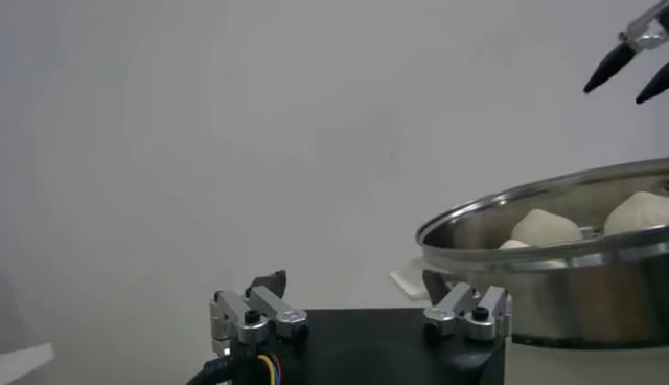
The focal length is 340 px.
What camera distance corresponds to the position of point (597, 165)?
2.225 ft

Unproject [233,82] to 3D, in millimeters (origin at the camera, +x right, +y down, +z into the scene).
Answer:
(-191, -208, 629)

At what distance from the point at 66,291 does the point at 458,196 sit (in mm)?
755

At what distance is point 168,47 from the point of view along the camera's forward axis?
24.37 inches

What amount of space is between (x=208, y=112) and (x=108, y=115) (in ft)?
0.59

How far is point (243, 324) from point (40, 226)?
0.68 meters

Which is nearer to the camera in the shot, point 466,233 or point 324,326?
point 324,326

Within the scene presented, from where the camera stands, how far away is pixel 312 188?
0.65 meters

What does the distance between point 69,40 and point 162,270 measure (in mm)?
443

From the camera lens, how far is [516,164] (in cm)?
67.1

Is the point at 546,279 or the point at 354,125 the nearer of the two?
the point at 546,279

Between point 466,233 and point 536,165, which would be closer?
point 466,233

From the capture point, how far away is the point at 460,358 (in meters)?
0.13

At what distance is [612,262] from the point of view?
8.22 inches

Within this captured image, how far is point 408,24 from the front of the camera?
64.8cm

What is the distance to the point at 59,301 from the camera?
62.4 centimetres

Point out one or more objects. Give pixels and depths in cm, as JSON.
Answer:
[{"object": "steamer", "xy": [585, 288], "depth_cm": 21.7}]

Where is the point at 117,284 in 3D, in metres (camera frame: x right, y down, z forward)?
(-0.407, 0.163, 0.630)
